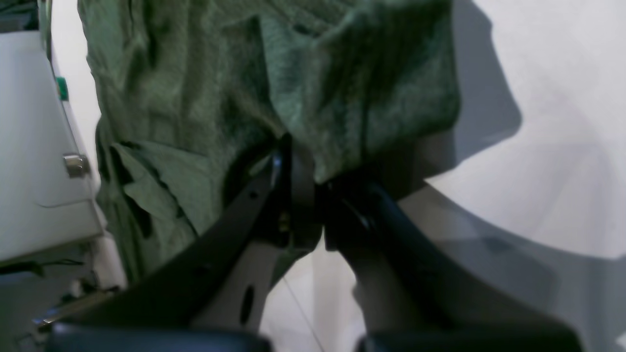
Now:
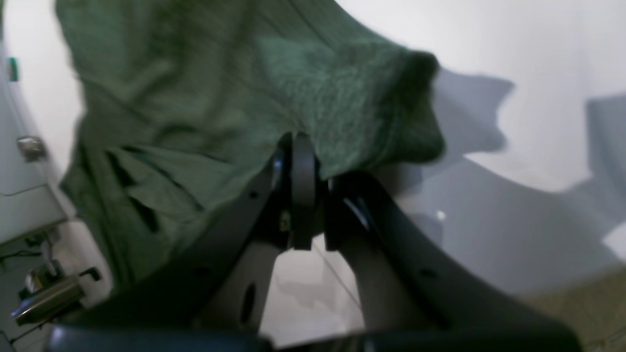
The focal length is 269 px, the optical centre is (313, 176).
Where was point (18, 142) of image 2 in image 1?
[64, 157]
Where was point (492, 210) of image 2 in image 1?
[596, 318]
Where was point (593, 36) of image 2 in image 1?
out of view
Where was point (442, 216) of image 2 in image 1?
hidden
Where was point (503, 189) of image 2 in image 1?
[621, 281]
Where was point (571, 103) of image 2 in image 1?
out of view
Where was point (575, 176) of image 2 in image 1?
out of view
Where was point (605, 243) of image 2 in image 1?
out of view
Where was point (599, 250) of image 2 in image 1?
out of view
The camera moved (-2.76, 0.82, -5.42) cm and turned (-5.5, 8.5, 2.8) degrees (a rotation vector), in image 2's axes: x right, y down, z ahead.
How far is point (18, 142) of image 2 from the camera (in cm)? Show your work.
Match in image 1: (64, 157)
Lens distortion: too large to triangulate
Depth ≈ 54.4 cm
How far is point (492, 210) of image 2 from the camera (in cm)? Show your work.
Match in image 1: (596, 318)
Lens distortion: too large to triangulate
Depth ≈ 13.1 cm
